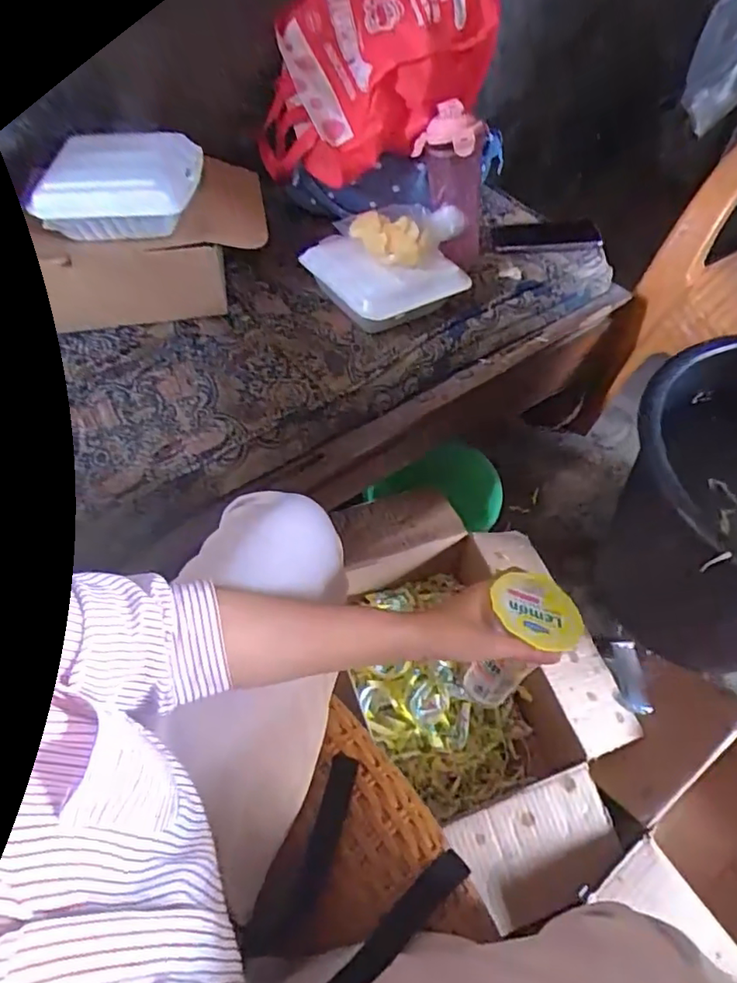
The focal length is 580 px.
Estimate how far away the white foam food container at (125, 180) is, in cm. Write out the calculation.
Edge pixels: (30, 191), (198, 187)
Actual size ≈ 21.1 cm
Size in the image = √((198 - 30)² + (191 - 187)²) = 168 px
Distance = focal length · actual size / size in the image = 580 · 21.1 / 168 = 72.8 cm
